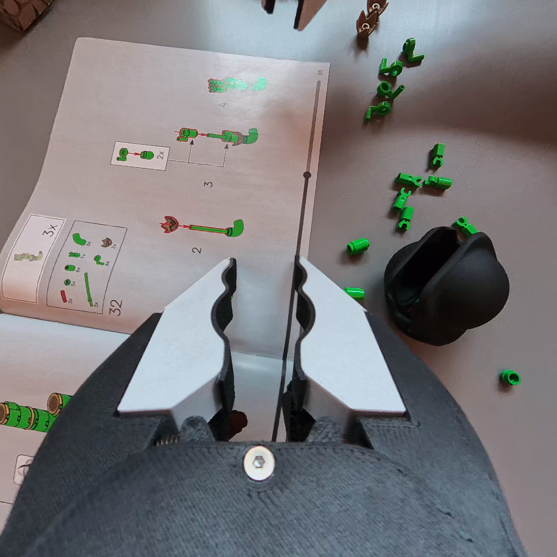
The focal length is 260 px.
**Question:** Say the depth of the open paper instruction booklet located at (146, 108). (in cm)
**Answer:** ~16.9 cm

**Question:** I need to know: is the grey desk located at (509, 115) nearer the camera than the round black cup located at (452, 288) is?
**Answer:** no

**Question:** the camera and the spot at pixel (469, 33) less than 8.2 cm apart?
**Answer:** no

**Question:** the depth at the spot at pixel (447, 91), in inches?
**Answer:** ~6.9 in

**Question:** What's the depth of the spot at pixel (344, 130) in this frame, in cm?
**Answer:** ~17.1 cm

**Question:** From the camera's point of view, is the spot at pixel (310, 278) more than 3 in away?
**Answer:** yes

